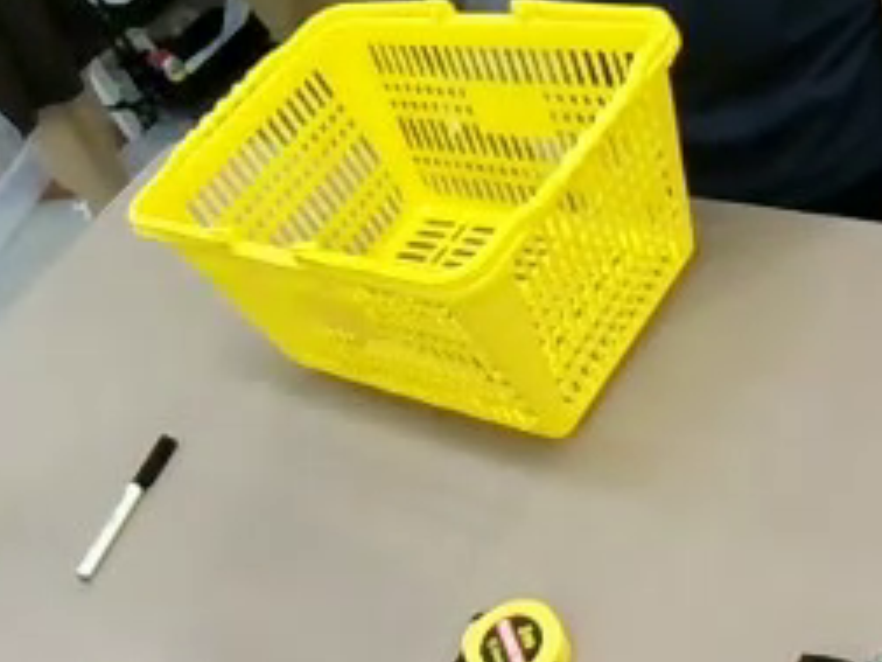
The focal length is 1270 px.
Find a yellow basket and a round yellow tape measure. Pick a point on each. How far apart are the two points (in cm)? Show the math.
Yellow basket: at (435, 197), depth ≈ 106.0 cm
Round yellow tape measure: at (512, 656), depth ≈ 70.4 cm
Offset in the image plane ≈ 29.5 cm
Depth offset = 106.0 − 70.4 = 35.6 cm
Distance = √(offset in the image plane² + depth offset²) = √(29.5² + 35.6²) = 46.2 cm
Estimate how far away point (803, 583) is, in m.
0.683
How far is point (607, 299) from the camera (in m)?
0.808
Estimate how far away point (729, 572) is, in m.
0.709
